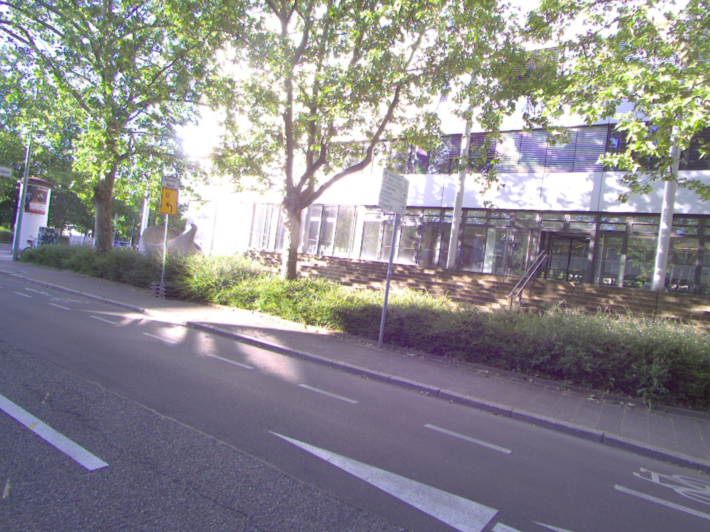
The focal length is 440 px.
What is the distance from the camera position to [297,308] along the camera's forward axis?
428 inches

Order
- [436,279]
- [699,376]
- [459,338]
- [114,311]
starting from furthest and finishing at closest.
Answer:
1. [436,279]
2. [114,311]
3. [459,338]
4. [699,376]

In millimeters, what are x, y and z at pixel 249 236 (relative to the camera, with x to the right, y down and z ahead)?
(-7357, -1953, 31413)

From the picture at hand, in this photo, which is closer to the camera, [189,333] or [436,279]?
[189,333]

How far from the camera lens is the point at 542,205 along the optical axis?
1991cm

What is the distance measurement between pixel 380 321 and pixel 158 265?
8.23m

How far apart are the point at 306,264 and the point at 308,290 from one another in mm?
9526

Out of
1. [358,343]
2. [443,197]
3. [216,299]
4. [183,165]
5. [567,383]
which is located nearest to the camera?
[567,383]

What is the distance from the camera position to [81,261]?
56.7 feet

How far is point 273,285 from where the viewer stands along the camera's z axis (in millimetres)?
11863

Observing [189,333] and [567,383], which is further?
[189,333]

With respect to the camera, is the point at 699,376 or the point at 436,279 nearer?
the point at 699,376

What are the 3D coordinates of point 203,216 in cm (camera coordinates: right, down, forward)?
(-1152, -361, 3444)

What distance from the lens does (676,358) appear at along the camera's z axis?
21.1ft

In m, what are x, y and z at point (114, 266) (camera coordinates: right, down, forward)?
(-8.22, 0.02, 15.58)

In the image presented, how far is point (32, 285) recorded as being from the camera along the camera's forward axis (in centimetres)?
1433

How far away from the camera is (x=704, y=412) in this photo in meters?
6.17

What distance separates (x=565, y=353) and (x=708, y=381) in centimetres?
200

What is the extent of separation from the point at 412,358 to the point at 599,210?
1435cm

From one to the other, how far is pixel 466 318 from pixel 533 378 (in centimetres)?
204

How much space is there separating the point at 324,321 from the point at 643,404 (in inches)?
260

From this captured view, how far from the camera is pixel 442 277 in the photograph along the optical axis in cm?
1746

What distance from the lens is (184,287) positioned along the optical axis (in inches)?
515
